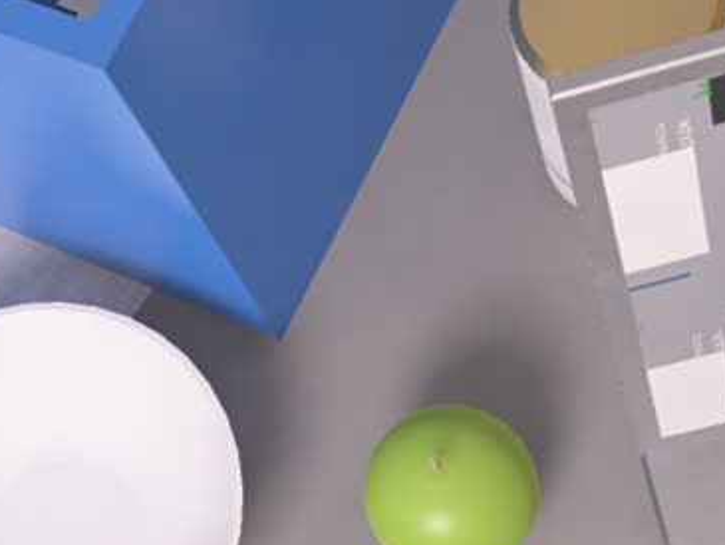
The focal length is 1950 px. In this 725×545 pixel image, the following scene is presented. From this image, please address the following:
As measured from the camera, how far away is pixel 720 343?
0.65 m

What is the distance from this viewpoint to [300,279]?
2.487 feet

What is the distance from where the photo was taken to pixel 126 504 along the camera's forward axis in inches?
29.27

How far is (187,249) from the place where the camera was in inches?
27.65

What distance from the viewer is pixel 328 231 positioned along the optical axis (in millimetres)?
767

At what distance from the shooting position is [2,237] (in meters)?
0.81

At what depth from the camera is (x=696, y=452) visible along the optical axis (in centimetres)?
70.0
